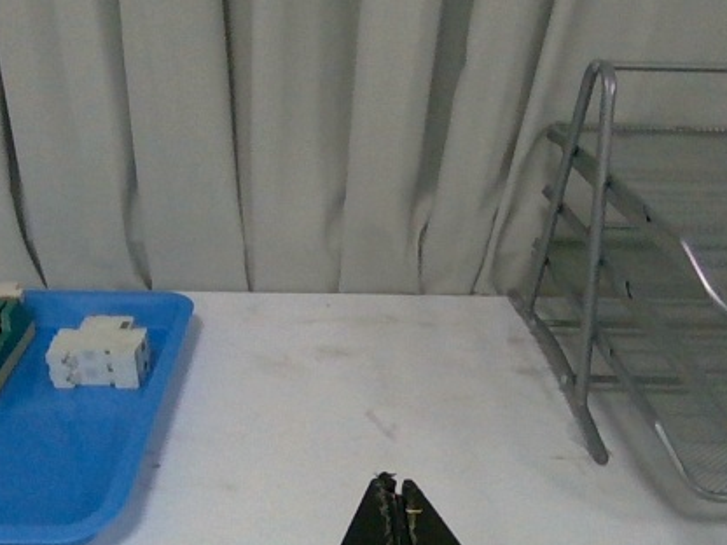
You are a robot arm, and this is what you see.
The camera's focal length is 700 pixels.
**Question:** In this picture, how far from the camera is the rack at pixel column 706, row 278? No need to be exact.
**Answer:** 41 centimetres.

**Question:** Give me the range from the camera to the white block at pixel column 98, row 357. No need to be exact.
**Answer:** 56 centimetres.

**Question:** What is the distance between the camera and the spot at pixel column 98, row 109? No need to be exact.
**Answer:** 62 centimetres.

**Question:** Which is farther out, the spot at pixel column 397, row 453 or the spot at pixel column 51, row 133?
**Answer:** The spot at pixel column 51, row 133.

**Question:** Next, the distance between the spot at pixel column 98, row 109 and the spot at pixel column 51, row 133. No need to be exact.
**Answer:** 5 centimetres.

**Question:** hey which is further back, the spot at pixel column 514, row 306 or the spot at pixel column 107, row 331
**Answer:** The spot at pixel column 514, row 306.

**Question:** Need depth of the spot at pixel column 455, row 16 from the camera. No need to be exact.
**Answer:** 62 centimetres.

